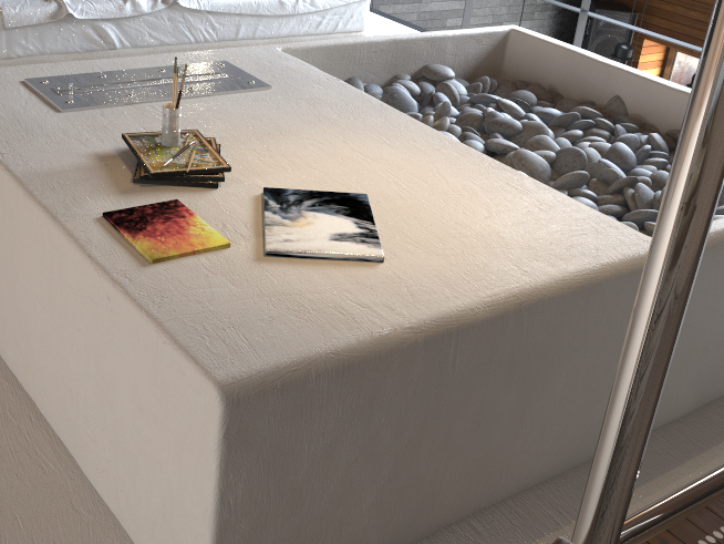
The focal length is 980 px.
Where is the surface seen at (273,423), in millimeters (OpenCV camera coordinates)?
(-158, 271, 1774)

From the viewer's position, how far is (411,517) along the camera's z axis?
2.18 meters

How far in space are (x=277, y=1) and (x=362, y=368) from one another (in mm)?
2728

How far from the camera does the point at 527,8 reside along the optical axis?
1002cm

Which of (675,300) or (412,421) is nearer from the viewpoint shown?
(675,300)

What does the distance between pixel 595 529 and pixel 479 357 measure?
1.57 metres

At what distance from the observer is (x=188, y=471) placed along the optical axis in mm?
1819

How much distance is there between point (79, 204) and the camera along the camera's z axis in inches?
87.9

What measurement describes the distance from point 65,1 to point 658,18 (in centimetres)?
819

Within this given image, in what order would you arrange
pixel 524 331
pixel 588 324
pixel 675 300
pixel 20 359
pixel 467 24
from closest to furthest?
pixel 675 300 < pixel 524 331 < pixel 588 324 < pixel 20 359 < pixel 467 24

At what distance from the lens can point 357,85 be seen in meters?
3.86

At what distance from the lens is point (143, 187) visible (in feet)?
7.73

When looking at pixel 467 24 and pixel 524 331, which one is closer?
pixel 524 331

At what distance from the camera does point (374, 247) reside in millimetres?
2181

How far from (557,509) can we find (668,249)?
2073 mm

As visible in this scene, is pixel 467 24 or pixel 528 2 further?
pixel 528 2

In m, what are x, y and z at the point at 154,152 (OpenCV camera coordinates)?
(-0.53, -0.30, 2.48)

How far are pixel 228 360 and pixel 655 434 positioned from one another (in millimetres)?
1448

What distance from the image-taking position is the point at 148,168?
237 centimetres

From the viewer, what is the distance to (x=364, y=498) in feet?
6.69

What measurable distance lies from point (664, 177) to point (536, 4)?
7.27m

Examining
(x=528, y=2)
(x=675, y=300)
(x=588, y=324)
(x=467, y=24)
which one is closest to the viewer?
(x=675, y=300)

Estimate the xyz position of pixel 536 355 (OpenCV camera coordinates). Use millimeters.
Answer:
(388, 184, 2207)
